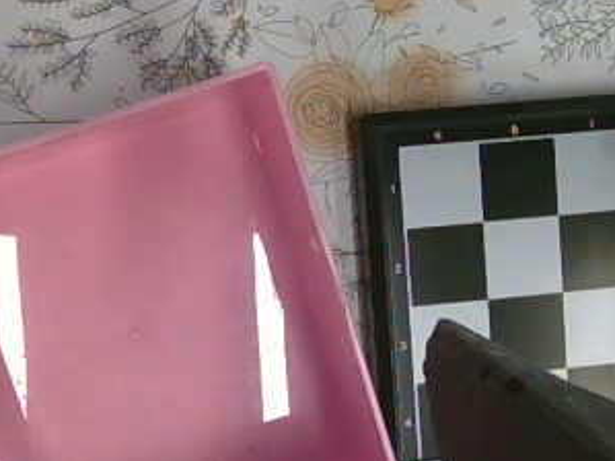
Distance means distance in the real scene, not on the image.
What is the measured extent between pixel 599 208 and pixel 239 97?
0.503ft

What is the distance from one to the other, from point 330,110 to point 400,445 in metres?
0.140

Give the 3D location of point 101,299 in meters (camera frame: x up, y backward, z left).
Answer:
(-0.028, -0.319, 0.084)

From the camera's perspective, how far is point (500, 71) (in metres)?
0.350

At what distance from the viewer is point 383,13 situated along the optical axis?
0.339 metres

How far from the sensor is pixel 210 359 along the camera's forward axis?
329mm

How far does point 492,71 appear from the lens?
0.350 m

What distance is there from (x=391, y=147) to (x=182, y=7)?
10.2 centimetres

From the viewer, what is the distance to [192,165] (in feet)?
1.062

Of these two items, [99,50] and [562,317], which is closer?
[99,50]

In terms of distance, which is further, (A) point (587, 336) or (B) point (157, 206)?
(A) point (587, 336)

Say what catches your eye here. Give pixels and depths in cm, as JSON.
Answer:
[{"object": "pink tray", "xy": [122, 373], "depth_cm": 32.2}]

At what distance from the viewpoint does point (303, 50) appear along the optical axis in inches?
13.13

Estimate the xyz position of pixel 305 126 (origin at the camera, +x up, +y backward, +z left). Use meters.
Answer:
(0.043, -0.335, 0.002)

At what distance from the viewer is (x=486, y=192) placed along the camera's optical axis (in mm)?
334

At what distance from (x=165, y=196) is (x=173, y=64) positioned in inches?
2.12

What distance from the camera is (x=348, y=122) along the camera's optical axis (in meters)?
0.339
